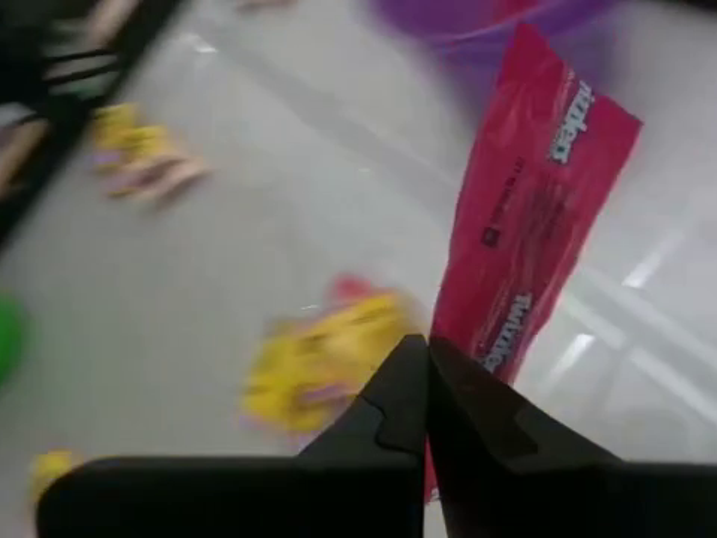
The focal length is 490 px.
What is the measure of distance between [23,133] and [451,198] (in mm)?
634

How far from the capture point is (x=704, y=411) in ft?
0.73

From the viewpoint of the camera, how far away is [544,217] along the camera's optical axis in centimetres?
11.0

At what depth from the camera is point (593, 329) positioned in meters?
0.26

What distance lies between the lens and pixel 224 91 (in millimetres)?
496

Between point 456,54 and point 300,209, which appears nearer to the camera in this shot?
point 456,54

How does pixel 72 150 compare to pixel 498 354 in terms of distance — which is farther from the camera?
pixel 72 150

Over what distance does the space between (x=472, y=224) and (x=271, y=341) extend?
27.9cm

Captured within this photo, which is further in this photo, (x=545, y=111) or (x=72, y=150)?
(x=72, y=150)

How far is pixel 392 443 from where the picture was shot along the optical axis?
2.37 inches

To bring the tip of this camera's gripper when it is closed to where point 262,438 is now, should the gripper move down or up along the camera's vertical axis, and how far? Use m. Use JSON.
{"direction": "down", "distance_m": 0.101}

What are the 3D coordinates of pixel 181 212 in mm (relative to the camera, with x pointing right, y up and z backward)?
(-168, 53, -472)

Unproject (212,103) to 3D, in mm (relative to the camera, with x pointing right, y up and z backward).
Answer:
(-147, 167, -500)

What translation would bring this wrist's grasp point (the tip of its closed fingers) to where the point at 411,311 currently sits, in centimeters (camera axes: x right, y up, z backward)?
(1.8, -0.8, -20.8)

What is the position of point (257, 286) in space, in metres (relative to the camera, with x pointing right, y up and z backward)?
(-0.080, -0.014, -0.393)

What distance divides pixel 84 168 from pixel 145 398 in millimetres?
321

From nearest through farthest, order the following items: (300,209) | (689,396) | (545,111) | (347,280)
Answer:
(545,111)
(689,396)
(347,280)
(300,209)

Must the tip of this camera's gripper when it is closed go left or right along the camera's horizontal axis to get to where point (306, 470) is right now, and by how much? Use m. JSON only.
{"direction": "left", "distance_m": 0.020}

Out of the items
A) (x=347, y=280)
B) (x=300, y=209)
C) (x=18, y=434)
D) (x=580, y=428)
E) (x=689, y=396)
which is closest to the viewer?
(x=689, y=396)

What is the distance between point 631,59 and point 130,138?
476mm

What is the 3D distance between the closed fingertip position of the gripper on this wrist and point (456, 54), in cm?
17.9

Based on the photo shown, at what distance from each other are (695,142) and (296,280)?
27.4cm

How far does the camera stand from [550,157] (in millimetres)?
106

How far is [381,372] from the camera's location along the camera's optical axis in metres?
0.08

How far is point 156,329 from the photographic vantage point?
0.44 metres

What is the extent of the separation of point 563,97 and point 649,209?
19.9 centimetres

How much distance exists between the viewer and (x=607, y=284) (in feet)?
0.86
